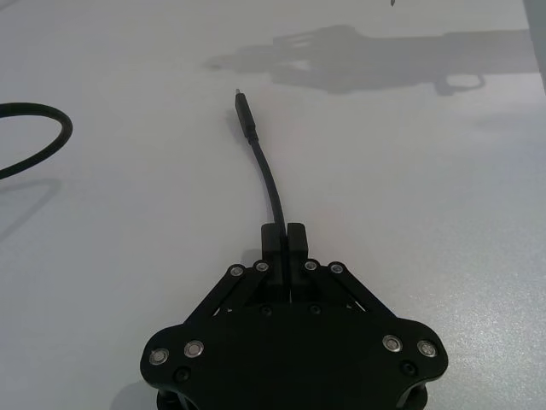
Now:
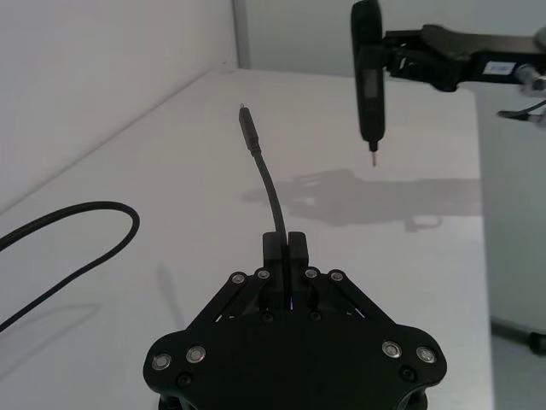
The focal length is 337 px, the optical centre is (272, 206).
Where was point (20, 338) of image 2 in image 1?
out of view
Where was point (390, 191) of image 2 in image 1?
[409, 49]
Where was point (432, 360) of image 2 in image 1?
on the gripper
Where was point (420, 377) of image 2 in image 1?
on the gripper
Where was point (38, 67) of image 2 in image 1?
out of view
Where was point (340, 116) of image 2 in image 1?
out of view
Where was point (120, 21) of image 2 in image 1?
out of view
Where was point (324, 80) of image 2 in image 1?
out of view
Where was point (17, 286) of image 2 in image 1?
out of view
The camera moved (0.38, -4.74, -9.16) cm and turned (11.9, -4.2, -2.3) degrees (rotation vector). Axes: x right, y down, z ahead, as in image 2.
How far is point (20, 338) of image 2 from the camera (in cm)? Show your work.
Same point in image 1: out of view, so can't triangulate
Estimated depth ≈ 26.3 cm
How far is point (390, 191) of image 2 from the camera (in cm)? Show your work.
Same point in image 1: (409, 49)
Lens distortion: small
With the camera's turn undone = (409, 49) rotated by (-11.9, 4.2, 2.3) degrees = (433, 130)
Shift in y = 130 - 191 = -61 px
Pixels from centre = 130 - 206 = -76 px
Depth = (focal length × move down - pixels from centre × move ahead) / shift = (337 × (-4.74) - (-76) × (-9.16)) / (-61) = (-1597.38 - 696.16) / (-61) = -2293.54 / (-61) = 37.6 cm
